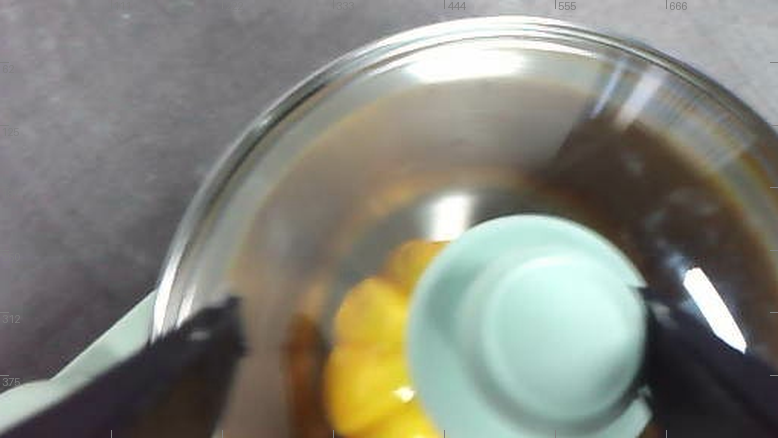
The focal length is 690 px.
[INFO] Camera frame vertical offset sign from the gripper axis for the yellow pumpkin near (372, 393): down
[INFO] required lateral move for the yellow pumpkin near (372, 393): left
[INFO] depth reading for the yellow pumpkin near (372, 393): 7 inches
